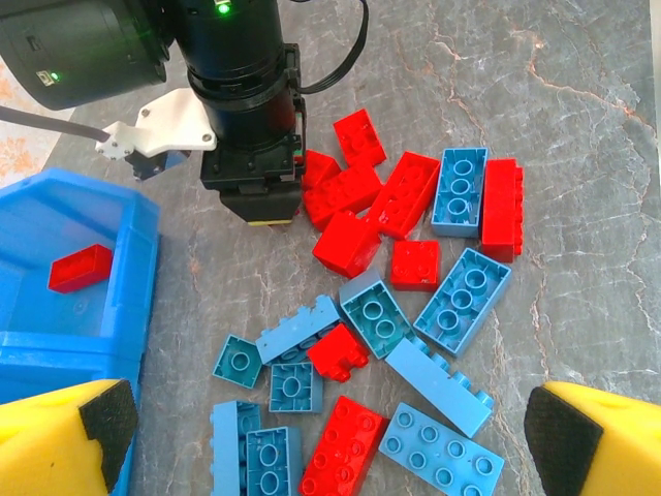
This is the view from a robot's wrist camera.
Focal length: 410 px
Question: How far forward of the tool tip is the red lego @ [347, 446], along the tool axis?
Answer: Approx. 10.1 centimeters.

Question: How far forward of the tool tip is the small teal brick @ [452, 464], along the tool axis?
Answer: Approx. 8.3 centimeters.

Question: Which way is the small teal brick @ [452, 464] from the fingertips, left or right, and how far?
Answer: Best guess: 6.9 centimeters to the right.

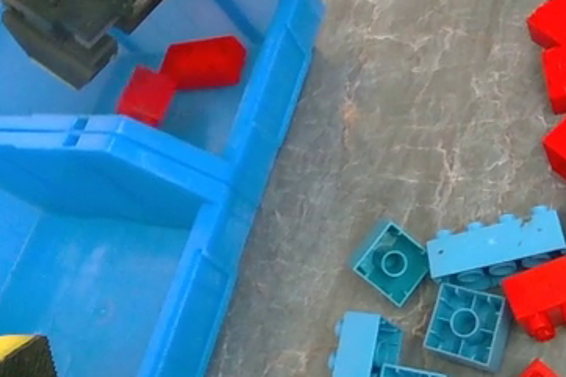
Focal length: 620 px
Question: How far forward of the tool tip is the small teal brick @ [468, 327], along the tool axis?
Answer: Approx. 15.6 centimeters.

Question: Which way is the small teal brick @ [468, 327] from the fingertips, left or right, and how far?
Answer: Best guess: 5.6 centimeters to the right.

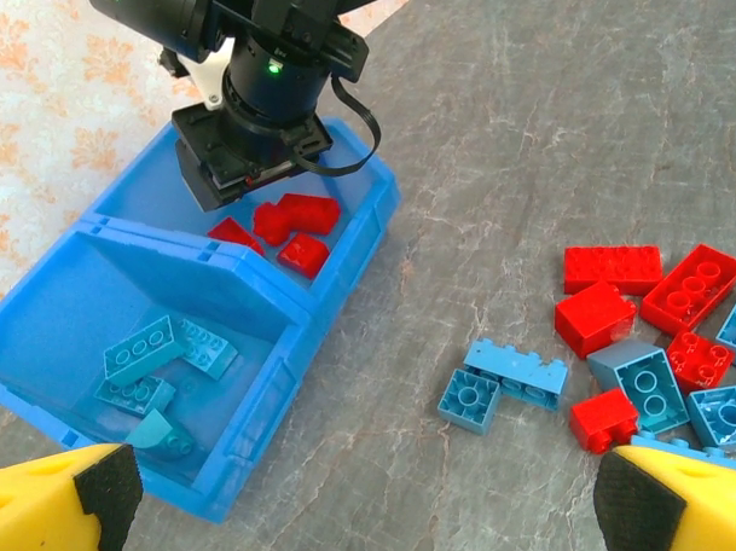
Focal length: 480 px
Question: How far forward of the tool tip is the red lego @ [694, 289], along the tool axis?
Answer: Approx. 22.7 centimeters.

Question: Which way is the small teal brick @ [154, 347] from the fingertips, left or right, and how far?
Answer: Best guess: 18.1 centimeters to the left.

